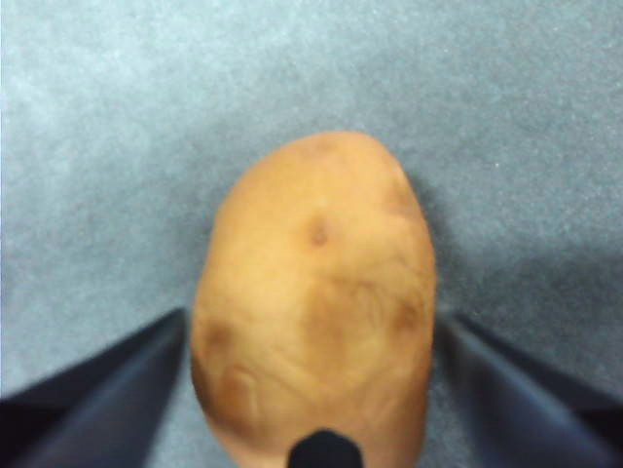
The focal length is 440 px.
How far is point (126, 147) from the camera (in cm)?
15.5
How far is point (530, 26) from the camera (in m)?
0.140
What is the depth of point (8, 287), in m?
0.153
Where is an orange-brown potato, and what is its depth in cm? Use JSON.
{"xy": [311, 292], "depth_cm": 8.7}
